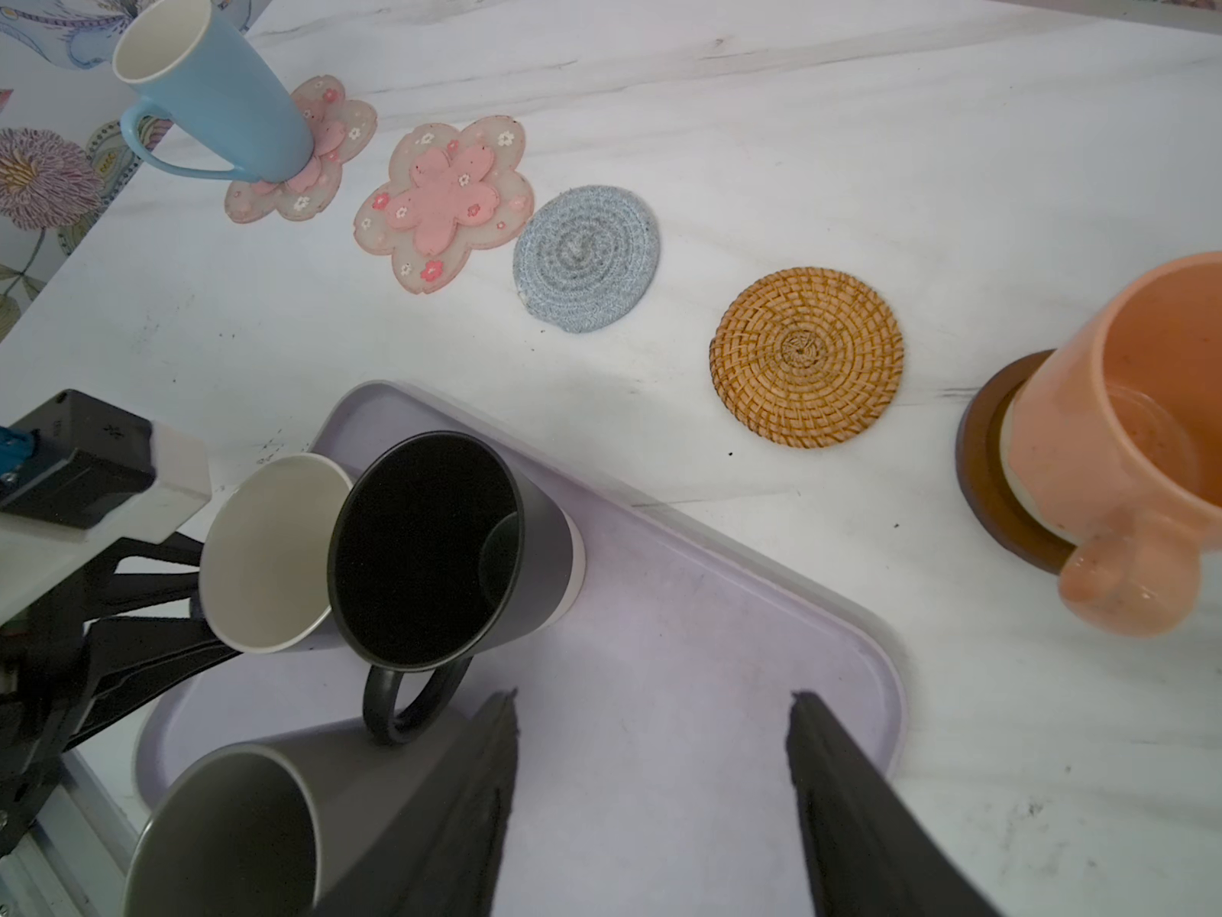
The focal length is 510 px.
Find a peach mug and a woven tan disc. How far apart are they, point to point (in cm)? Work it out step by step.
Peach mug: at (1204, 428), depth ~ 22.3 cm
Woven tan disc: at (807, 341), depth ~ 30.2 cm
Gap across the image ~ 15.7 cm
Depth gap = 30.2 - 22.3 = 7.9 cm
Distance = sqrt(gap across the image**2 + depth gap**2) = sqrt(15.7**2 + 7.9**2) = 17.6 cm
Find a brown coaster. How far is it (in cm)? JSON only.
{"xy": [1000, 513], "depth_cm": 24.9}
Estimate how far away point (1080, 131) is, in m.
0.309
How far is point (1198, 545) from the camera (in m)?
0.164
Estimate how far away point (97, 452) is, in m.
0.166
